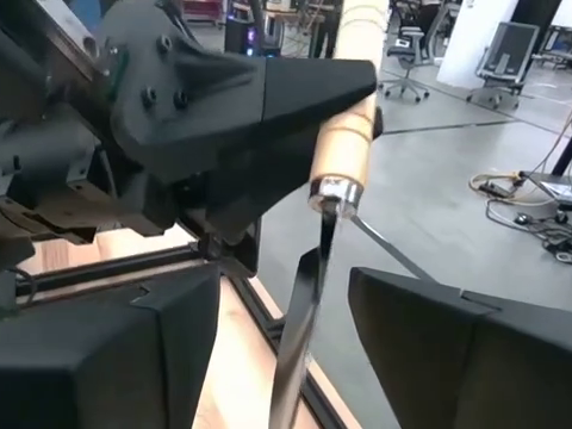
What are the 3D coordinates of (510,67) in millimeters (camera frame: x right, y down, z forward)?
(2774, -1831, 5096)

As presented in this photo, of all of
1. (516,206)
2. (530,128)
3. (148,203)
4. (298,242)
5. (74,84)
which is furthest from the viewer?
(530,128)

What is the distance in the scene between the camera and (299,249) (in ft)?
7.008

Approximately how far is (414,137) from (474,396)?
4.096m

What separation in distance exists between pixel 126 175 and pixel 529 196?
3.489 metres

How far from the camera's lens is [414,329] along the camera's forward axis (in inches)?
3.13

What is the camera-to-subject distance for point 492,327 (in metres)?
0.062

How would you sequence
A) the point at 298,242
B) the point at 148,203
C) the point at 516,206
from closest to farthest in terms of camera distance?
the point at 148,203 → the point at 298,242 → the point at 516,206

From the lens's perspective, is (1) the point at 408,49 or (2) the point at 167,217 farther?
(1) the point at 408,49

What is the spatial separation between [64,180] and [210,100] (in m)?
0.073

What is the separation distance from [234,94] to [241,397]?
1.348 ft

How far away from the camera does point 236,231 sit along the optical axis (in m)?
0.168

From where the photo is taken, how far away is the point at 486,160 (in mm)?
3647

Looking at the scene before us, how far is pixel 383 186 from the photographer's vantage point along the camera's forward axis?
115.70 inches

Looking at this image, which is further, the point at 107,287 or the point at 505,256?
the point at 505,256

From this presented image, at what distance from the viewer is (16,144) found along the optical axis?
154 mm

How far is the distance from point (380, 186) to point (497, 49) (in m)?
3.464

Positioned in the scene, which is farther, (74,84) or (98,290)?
(98,290)

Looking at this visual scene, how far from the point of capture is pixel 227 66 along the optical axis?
0.131 metres

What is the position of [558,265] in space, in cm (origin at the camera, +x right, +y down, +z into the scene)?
(159.0, 29.8, 243.2)

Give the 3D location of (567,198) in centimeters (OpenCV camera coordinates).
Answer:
(194.8, -11.2, 288.5)

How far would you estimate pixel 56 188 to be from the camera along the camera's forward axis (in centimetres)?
15.4

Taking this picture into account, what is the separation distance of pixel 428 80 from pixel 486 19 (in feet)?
3.073
